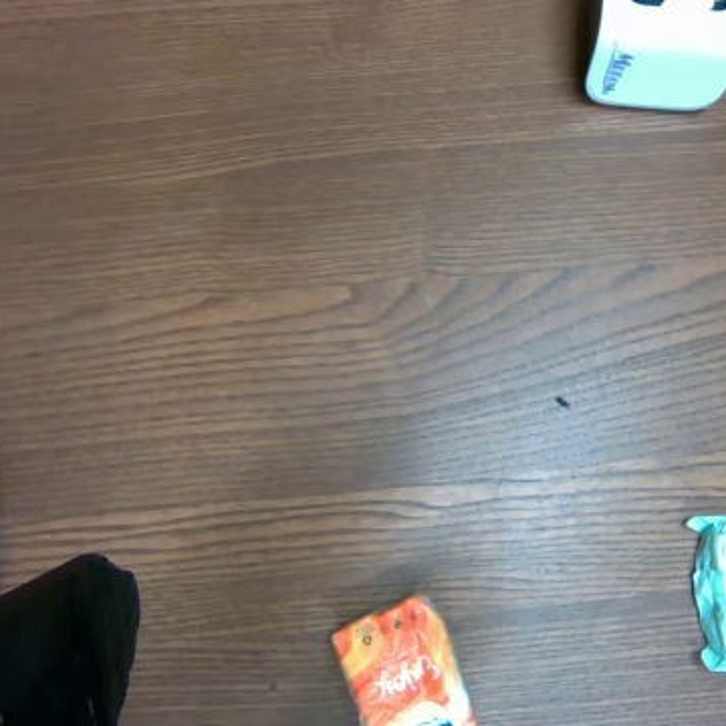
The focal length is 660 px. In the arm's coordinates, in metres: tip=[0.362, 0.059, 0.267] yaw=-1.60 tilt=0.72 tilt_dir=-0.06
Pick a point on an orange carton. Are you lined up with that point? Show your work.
Orange carton: pixel (400, 662)
Where the gripper would land if lowered straight down: (423, 555)
Offset right in the image ≈ -0.011 m
Offset up in the image ≈ -0.050 m
Image right, in the arm's axes = (cos(yaw), sin(yaw)) = (cos(-1.60), sin(-1.60)) = (-0.029, -1.000)
Image up, in the arm's axes = (-sin(yaw), cos(yaw)) = (1.000, -0.029)
Move = offset right × image right + offset up × image up = -0.011 × (-0.029, -1.000) + (-0.050) × (1.000, -0.029) = (-0.050, 0.012) m
Goal = tip + move = (0.362, 0.059) + (-0.050, 0.012) = (0.312, 0.071) m
Distance to move = √((-0.050)² + 0.012²) = 0.051 m
Lined up (within 0.02 m)? 0.051 ≥ 0.02, so no
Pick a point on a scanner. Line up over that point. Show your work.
Scanner: pixel (664, 51)
Where the gripper would land if lowered straight down: (423, 555)
Offset right in the image ≈ 0.138 m
Offset up in the image ≈ 0.287 m
Image right, in the arm's axes = (cos(yaw), sin(yaw)) = (cos(-1.60), sin(-1.60)) = (-0.029, -1.000)
Image up, in the arm's axes = (-sin(yaw), cos(yaw)) = (1.000, -0.029)
Move = offset right × image right + offset up × image up = 0.138 × (-0.029, -1.000) + 0.287 × (1.000, -0.029) = (0.283, -0.146) m
Goal = tip + move = (0.362, 0.059) + (0.283, -0.146) = (0.645, -0.087) m
Distance to move = √(0.283² + (-0.146)²) = 0.318 m
Lined up before the move (within 0.02 m)? 0.318 ≥ 0.02, so no
